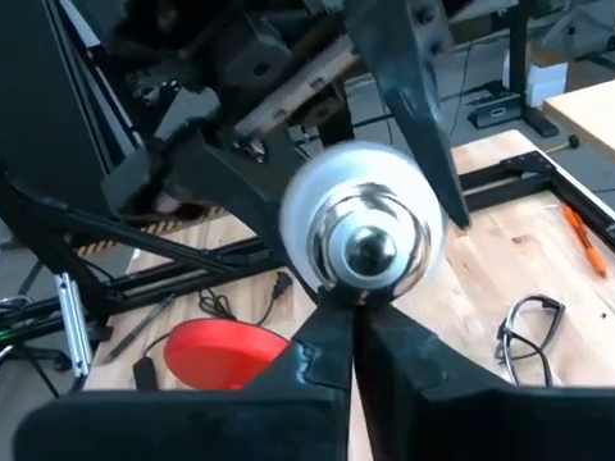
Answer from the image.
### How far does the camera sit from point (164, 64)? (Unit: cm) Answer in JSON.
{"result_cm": 14.6}

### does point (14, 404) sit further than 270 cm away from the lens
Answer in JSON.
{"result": false}

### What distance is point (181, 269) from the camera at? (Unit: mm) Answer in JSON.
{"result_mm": 698}

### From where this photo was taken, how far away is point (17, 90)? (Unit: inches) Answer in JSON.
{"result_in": 62.1}

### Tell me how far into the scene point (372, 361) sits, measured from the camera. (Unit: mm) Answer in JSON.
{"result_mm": 79}

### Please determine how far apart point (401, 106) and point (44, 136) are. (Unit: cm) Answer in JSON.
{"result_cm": 192.8}

